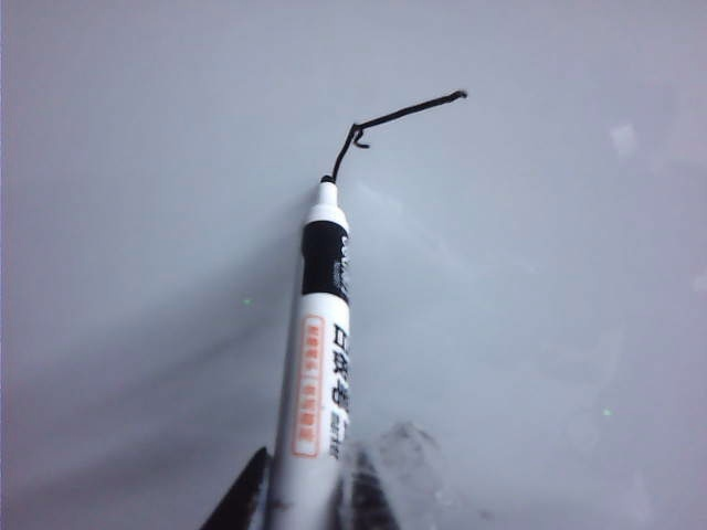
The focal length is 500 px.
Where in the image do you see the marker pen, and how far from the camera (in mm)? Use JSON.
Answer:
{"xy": [320, 364], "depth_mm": 94}

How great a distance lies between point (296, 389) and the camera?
90mm

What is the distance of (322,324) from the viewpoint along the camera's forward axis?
0.326 ft

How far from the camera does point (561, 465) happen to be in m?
0.161

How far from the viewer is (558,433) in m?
0.162

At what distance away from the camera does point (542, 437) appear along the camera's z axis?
6.36 inches

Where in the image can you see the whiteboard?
[530, 331]

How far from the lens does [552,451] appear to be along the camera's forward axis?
0.162 metres
